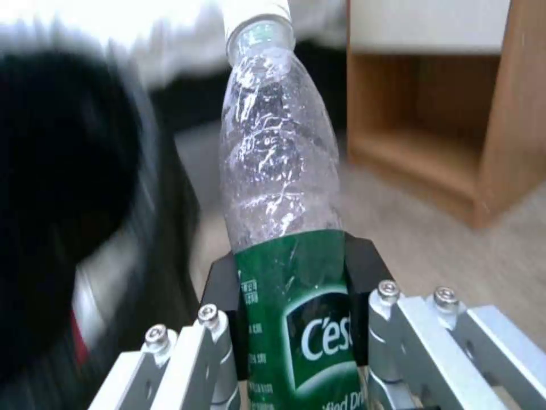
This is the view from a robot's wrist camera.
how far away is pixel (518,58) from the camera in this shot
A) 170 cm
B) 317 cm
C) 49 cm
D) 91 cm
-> C
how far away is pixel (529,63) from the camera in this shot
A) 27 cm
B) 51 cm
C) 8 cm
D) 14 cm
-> B
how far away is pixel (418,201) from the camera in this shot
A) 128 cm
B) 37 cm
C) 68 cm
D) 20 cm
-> C
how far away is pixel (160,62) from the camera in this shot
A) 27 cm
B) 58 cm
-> B
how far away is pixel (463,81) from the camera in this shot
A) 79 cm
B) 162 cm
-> A
